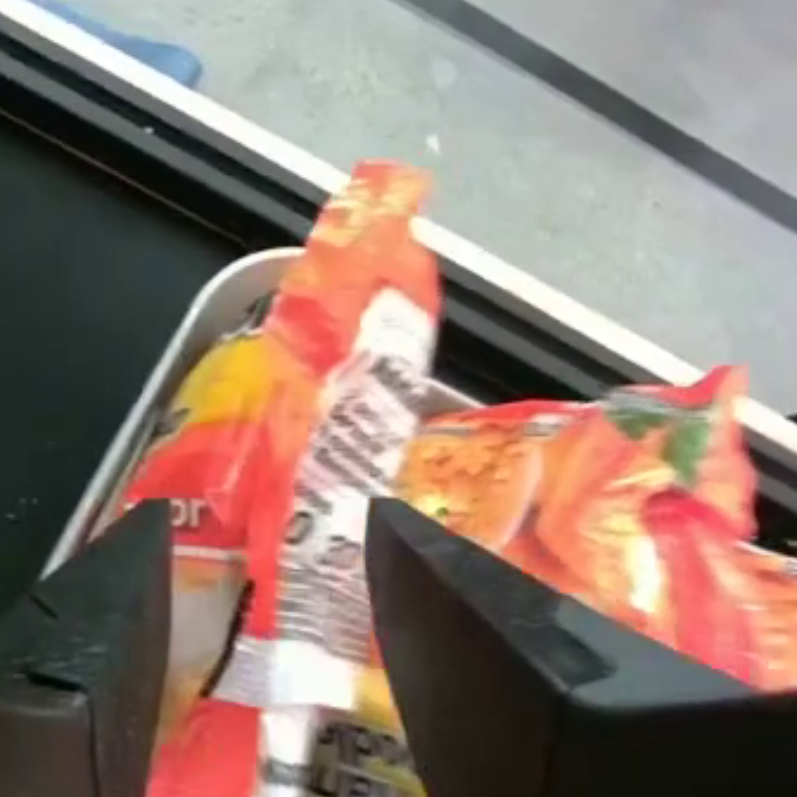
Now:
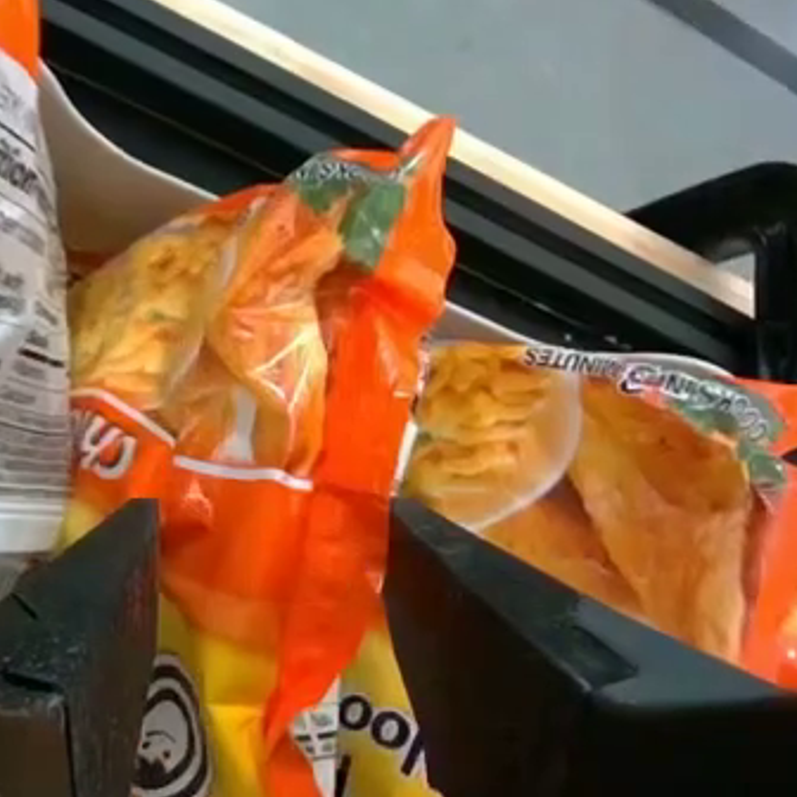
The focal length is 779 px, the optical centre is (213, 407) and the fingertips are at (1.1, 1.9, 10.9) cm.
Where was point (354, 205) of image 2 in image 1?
[672, 436]
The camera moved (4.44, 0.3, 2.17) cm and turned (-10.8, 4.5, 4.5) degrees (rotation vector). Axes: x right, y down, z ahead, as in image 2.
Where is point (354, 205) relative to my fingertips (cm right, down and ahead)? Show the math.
Same point in image 1: (672, 436)
Lens distortion: small
Without the rotation = (672, 436) rotated by (10.8, -4.5, -4.5) degrees = (594, 257)
Shift in x = 594 - 354 = 240 px
Pixels from centre = 594 - 213 = 381 px
Depth = (focal length * move right - pixels from centre * move ahead) / shift = (779 * 4.44 - 381 * 2.17) / 240 = (3458.76 - 826.77) / 240 = 2631.99 / 240 = 11.0 cm
Right of the camera = (x - centre x) * depth / focal length = (354 - 213) * 11.0 / 779 = 2.0 cm
Down from the camera = (y - centre y) * depth / focal length = (205 - 407) * 11.0 / 779 = -2.9 cm
From the fingertips = (right, down, depth) - fingertips = (2.0, -2.9, 11.0) - (1.1, 1.9, 10.9) = (0.9, -4.8, 0.1) cm
Between the fingers? no
